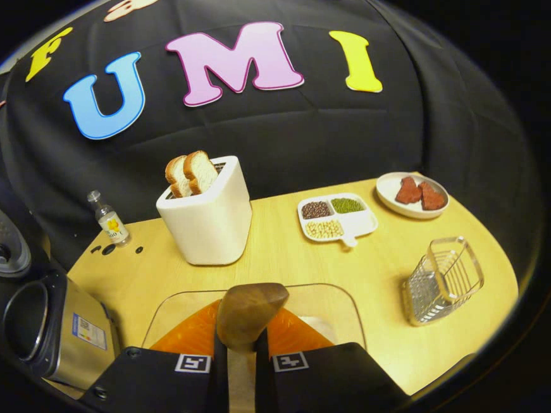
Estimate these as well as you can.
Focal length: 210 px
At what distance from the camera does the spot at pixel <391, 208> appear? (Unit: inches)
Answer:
16.7 inches
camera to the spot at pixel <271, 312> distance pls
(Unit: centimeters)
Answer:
7.8 centimeters
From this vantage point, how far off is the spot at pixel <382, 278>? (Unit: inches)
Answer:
11.1 inches
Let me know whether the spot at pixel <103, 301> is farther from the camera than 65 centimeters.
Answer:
nope
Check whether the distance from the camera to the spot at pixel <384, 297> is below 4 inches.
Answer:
nope
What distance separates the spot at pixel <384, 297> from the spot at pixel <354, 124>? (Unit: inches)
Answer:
23.9 inches
